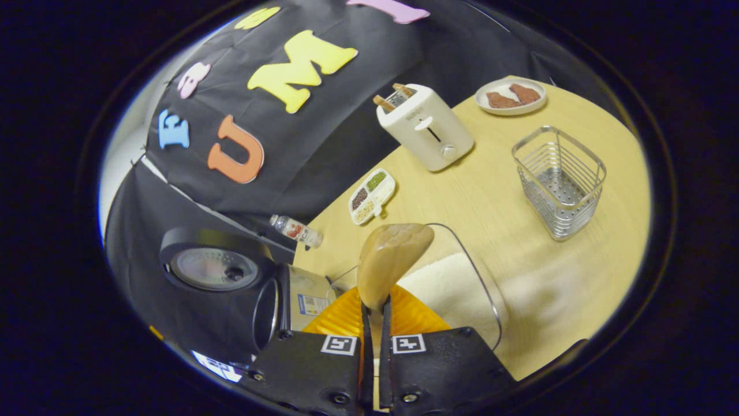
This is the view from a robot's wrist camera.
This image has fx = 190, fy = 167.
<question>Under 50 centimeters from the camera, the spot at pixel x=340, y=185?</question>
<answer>No.</answer>
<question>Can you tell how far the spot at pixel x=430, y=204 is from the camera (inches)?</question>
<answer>13.5 inches.</answer>
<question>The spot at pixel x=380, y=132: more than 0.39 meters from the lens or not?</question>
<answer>Yes.</answer>
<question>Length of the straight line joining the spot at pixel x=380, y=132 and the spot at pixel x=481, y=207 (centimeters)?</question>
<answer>Close to 48.8 centimeters.</answer>
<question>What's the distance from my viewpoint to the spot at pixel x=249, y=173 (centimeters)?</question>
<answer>Depth: 67.0 centimeters.</answer>
